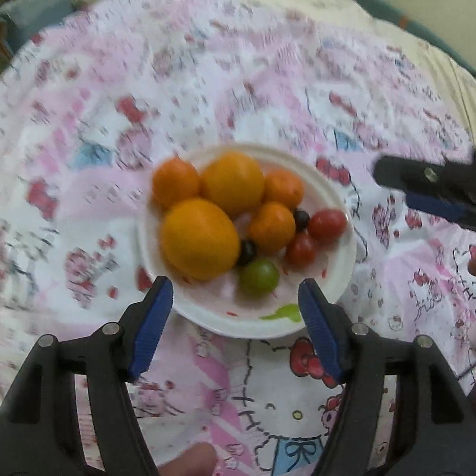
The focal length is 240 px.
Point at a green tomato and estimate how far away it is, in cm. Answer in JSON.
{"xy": [258, 277], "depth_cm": 18.8}
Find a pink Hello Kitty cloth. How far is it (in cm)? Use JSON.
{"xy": [272, 398], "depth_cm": 16.0}
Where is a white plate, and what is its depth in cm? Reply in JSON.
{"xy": [342, 278], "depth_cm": 19.1}
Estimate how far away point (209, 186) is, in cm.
20.1
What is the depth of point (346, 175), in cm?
26.0
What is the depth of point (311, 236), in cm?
20.9
